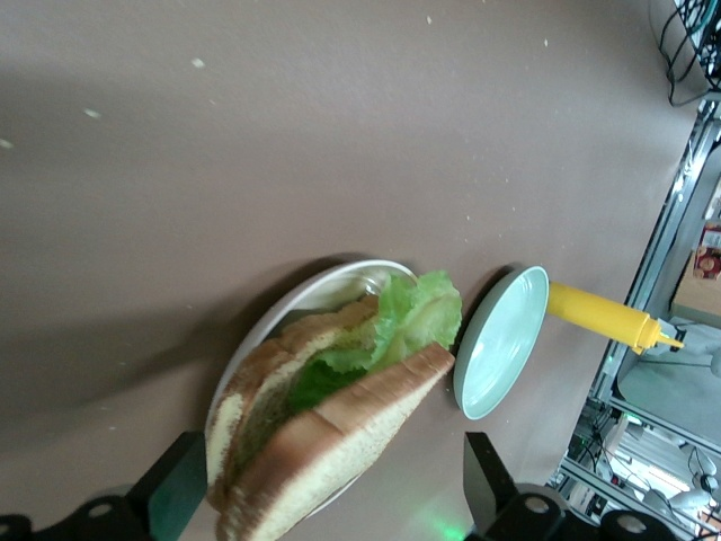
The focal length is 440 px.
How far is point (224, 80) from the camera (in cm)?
19.6
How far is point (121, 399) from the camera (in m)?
0.211
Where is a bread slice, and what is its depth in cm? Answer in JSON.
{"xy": [327, 445], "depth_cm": 19.4}
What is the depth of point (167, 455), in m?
0.131
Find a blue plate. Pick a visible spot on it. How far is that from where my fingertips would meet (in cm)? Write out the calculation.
Where the fingertips would meet: at (336, 440), depth ≈ 16.4 cm
Blue plate: at (501, 333), depth ≈ 56.0 cm
Forward = object depth − fingertip depth = 56.0 − 16.4 = 39.6 cm
Right of the fingertips ≈ 18.8 cm
Down from the fingertips ≈ 1.2 cm
Straight-line distance = √(forward² + right² + down²) = √(39.6² + 18.8² + 1.2²) = 43.9 cm
